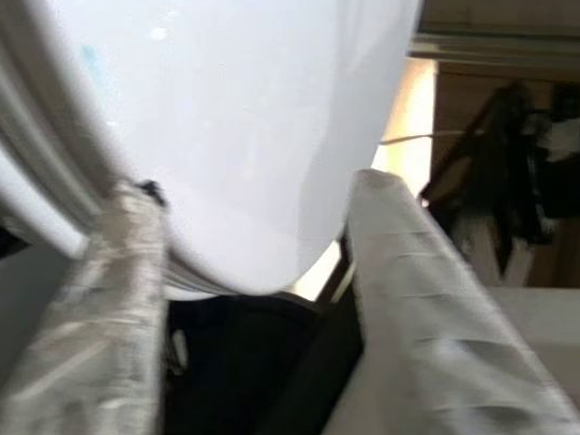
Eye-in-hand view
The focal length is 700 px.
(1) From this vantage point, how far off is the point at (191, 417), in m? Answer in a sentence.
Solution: The camera sees the point at (191, 417) at a depth of 0.437m.
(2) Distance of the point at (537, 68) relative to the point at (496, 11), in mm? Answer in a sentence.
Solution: A string stretched from the point at (496, 11) to the point at (537, 68) would measure 117mm.
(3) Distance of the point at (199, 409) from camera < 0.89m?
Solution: yes
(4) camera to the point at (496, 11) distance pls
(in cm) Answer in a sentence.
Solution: The point at (496, 11) sits 124.3cm from the camera.
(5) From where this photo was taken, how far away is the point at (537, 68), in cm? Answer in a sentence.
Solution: The point at (537, 68) sits 123.1cm from the camera.
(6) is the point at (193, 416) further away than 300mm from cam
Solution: yes
